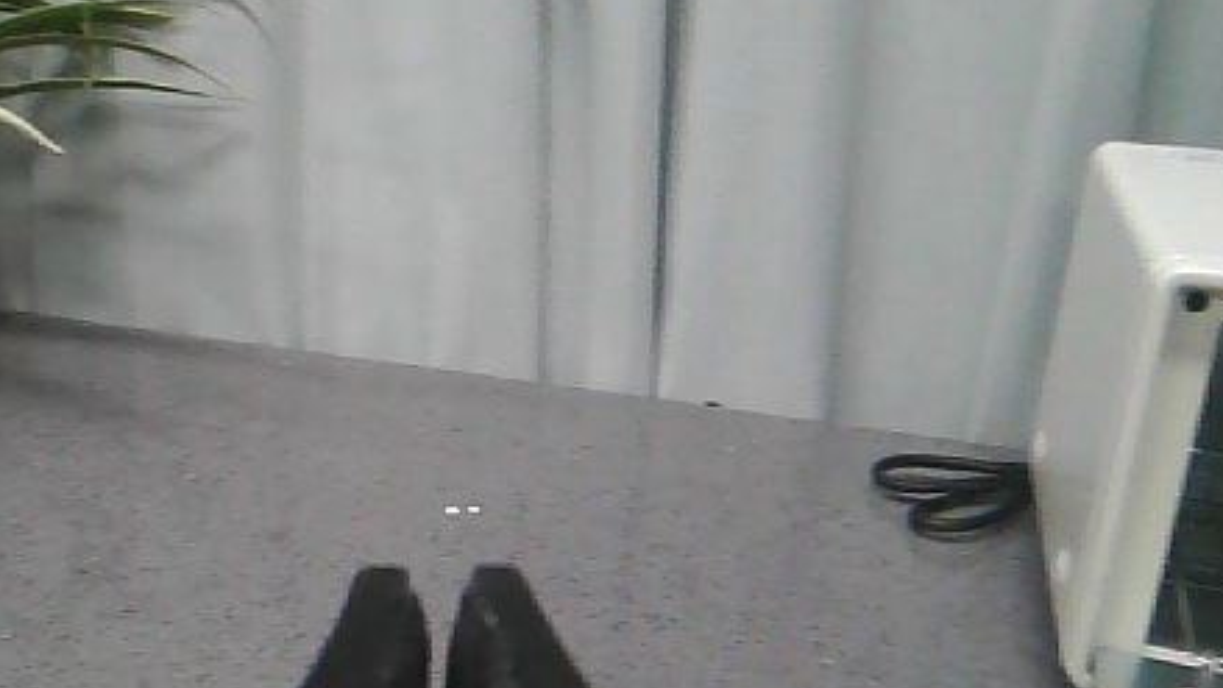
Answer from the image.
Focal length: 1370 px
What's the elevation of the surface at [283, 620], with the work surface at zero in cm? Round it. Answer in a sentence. Relative to the work surface, the height of the surface at [283, 620] is 0 centimeters.
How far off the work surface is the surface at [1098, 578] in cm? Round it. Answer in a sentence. The surface at [1098, 578] is 7 centimeters above the work surface.
